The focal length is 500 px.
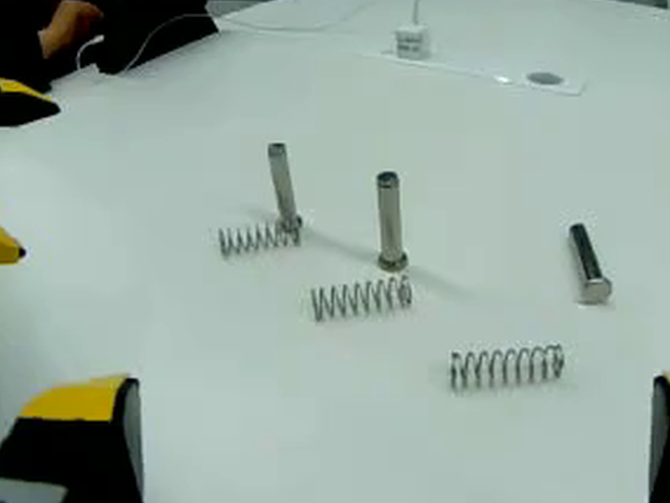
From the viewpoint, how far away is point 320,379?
0.738 feet

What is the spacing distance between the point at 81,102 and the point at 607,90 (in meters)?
0.651

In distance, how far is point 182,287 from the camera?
11.16 inches

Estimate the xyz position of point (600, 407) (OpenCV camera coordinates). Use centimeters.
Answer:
(11.1, 7.4, 18.7)

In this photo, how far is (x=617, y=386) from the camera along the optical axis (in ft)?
0.635

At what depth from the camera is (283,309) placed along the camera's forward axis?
0.263 m

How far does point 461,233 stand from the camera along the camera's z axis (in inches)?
11.68

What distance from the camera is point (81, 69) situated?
72.7 centimetres

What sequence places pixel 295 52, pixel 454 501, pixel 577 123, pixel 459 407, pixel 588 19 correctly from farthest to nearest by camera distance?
pixel 588 19
pixel 295 52
pixel 577 123
pixel 459 407
pixel 454 501

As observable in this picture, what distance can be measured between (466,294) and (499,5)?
2.456 feet

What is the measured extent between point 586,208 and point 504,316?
117 mm

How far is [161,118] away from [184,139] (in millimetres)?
80

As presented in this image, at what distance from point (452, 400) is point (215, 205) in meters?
0.220

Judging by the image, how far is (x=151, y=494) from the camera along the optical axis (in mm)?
181

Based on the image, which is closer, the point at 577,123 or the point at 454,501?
the point at 454,501

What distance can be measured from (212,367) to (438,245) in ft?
0.482

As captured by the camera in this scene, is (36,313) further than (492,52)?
No

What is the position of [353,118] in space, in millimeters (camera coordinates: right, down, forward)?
(17, -122, 443)

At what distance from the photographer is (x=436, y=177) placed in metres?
0.350

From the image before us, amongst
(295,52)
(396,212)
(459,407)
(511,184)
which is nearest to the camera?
(459,407)

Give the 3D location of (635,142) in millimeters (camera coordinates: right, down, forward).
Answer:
(255, -85, 357)

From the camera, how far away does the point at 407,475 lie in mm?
182

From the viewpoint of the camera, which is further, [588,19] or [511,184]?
[588,19]
